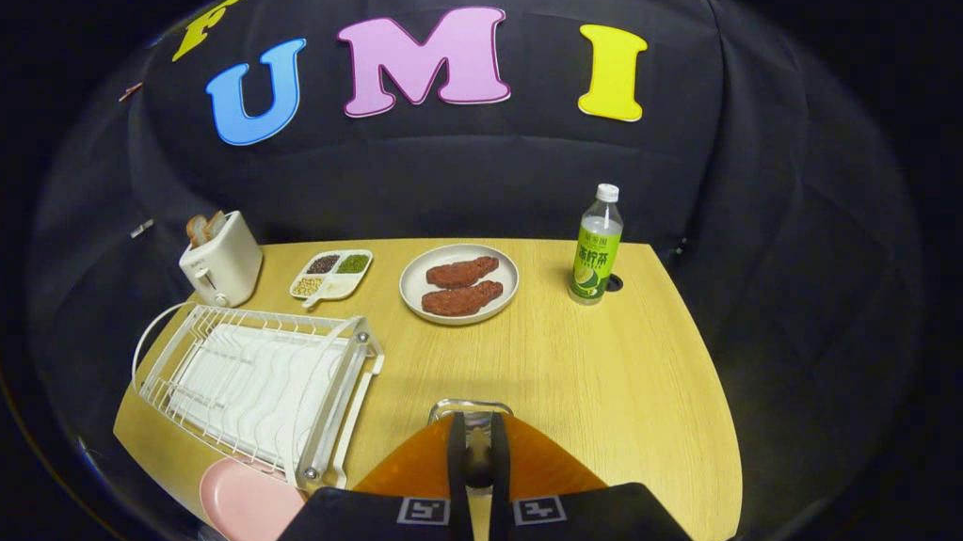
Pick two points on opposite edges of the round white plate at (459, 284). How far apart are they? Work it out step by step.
Actual span ≈ 19.7 cm
Edge pixels: (399, 284), (518, 284)
Span in the image = 518 - 399 = 119 px
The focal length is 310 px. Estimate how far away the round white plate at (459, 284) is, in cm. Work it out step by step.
Distance from the camera = focal length * actual span / span in the image = 310 * 19.7 / 119 = 51.3 cm
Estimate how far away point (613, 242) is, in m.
0.391
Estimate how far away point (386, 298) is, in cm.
50.5
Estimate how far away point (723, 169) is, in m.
0.546
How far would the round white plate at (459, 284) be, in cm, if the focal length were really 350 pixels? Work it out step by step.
Distance from the camera = focal length * actual span / span in the image = 350 * 19.7 / 119 = 57.9 cm
